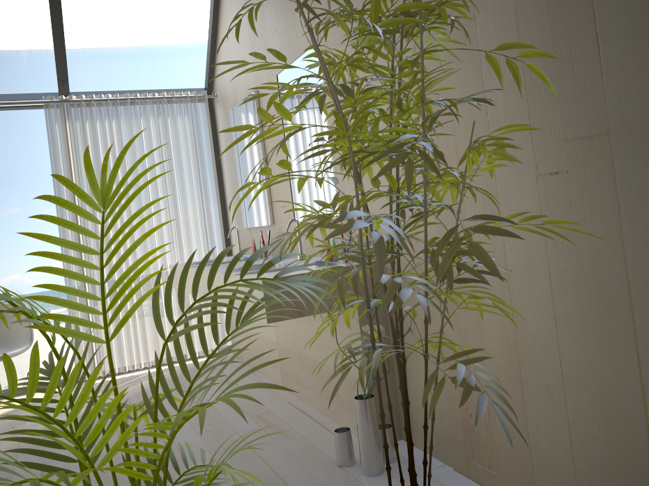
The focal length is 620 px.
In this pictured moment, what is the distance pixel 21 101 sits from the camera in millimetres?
4359

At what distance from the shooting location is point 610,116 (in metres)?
1.46

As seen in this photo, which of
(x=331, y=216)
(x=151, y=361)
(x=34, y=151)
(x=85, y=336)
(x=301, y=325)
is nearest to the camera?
(x=85, y=336)

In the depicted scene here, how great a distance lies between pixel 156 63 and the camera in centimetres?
1448

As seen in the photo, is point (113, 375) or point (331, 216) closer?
point (113, 375)

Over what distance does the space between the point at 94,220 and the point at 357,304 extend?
0.77 metres

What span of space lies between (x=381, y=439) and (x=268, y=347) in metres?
1.58

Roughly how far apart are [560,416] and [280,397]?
2.05 meters

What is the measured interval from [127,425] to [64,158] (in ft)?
12.0

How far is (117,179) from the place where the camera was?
4.60 m

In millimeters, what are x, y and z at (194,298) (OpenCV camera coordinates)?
(-257, 109, 1235)

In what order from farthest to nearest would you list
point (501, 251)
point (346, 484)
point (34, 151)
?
1. point (34, 151)
2. point (346, 484)
3. point (501, 251)

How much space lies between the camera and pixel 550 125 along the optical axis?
5.37ft

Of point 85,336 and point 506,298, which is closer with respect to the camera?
point 85,336

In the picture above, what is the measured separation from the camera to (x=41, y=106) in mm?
4519

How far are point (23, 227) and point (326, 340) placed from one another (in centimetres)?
1268

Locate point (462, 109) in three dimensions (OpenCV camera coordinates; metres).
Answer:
(0.45, -0.43, 1.98)

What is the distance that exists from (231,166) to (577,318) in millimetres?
3485

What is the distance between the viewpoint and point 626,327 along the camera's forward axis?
1.51 metres

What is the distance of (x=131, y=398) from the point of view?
3977 millimetres

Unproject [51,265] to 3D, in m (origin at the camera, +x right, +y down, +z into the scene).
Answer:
(-6.12, 0.50, 13.97)

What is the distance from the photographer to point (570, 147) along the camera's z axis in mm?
1584

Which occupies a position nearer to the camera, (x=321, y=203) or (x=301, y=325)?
(x=321, y=203)
